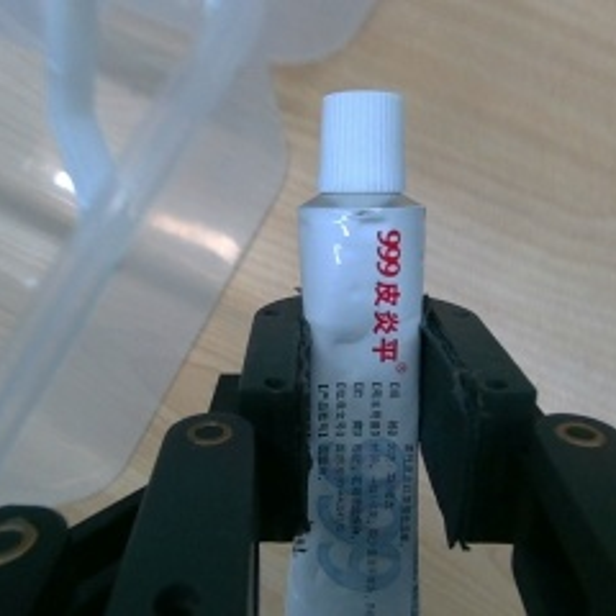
### Give the 3D coordinates of the small white tube relative to the camera origin, in centimetres, with the axis convention x right, y down, z forward.
[0.8, -1.1, 8.9]

